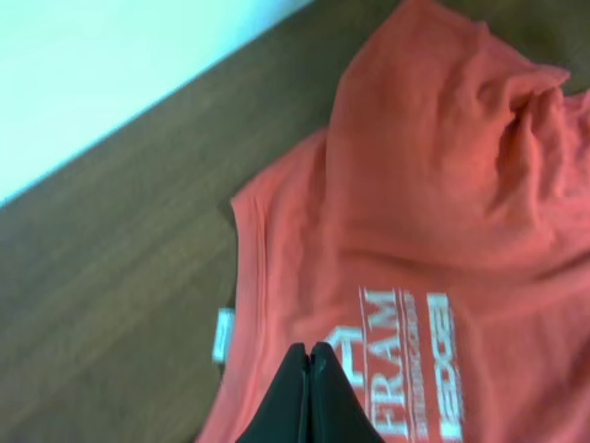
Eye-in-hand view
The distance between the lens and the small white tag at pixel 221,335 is two hundred ninety-two millimetres.
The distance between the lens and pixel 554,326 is two hundred ninety-three millimetres.
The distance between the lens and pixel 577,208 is three hundred thirty millimetres.
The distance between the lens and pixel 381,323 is two hundred ninety-four millimetres.
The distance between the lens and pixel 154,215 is three hundred twenty-seven millimetres.
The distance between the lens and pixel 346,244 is three hundred sixteen millimetres.
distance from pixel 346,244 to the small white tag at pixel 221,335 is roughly one hundred sixteen millimetres
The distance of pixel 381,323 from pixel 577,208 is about two hundred two millimetres.
